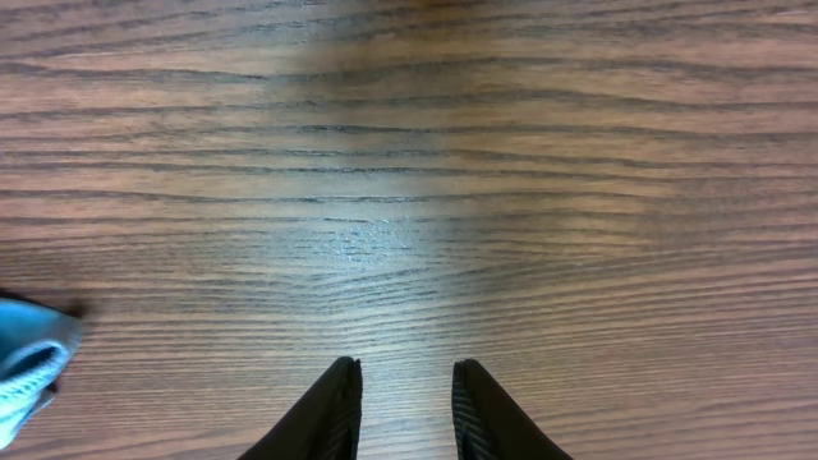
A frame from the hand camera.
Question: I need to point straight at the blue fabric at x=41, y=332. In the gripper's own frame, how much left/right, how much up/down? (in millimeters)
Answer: left by 127 millimeters; down by 21 millimeters

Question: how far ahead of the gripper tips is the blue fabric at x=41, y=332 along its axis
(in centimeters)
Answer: 4.2 centimeters

